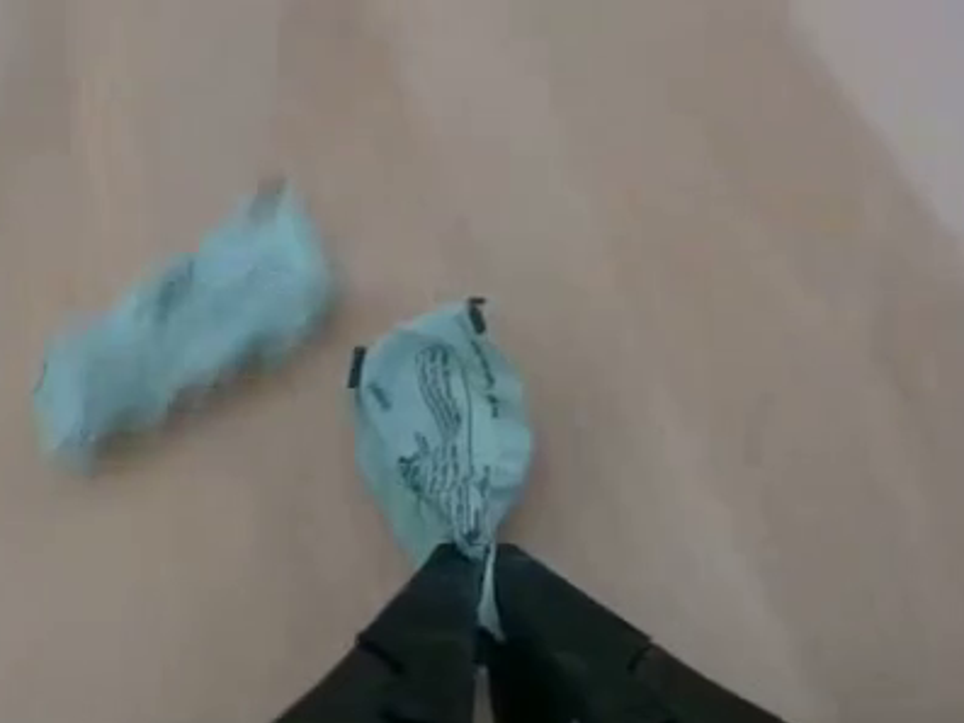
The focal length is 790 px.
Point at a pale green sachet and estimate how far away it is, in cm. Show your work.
Pixel: (445, 437)
Edges: (385, 513), (530, 440)
Apparent span = √((530 − 385)² + (513 − 440)²) = 162 px
Actual span ≈ 2.4 cm
Depth = focal length × actual span / apparent span = 790 × 2.4 / 162 = 11.7 cm
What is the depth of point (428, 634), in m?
0.076
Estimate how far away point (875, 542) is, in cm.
10.5
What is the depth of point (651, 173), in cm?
13.5
